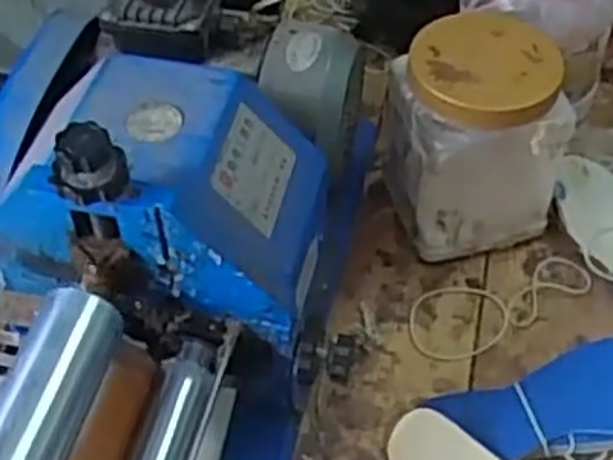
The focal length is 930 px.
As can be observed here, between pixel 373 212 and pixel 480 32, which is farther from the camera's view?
pixel 373 212

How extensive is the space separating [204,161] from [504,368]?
0.310 metres

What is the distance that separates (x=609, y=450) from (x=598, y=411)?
0.091ft

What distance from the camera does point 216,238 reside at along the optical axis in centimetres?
55.0

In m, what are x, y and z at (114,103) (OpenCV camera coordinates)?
(-0.126, -0.083, 0.604)

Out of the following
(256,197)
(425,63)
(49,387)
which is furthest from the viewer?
(425,63)

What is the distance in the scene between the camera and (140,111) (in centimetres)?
60.5

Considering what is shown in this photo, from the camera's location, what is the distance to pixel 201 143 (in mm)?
587

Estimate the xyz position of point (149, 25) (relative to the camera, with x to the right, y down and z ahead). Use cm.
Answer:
(-11.6, -15.2, 68.0)

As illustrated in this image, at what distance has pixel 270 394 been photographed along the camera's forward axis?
2.121 ft

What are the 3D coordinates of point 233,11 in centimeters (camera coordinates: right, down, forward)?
(-6.1, -18.2, 76.3)

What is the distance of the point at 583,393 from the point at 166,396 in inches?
12.05

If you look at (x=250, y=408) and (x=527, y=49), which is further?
(x=527, y=49)

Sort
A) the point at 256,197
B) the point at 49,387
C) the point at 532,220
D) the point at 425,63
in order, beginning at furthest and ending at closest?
the point at 532,220 → the point at 425,63 → the point at 256,197 → the point at 49,387

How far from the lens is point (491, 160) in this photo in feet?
2.353

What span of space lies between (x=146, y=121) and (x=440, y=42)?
257 mm

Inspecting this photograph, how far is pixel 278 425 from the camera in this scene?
0.656m

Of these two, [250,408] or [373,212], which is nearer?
[250,408]

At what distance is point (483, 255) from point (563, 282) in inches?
2.74

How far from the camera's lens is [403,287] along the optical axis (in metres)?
0.786

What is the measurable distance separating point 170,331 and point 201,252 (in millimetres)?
87

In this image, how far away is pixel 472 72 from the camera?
700 millimetres

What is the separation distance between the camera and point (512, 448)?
2.170ft
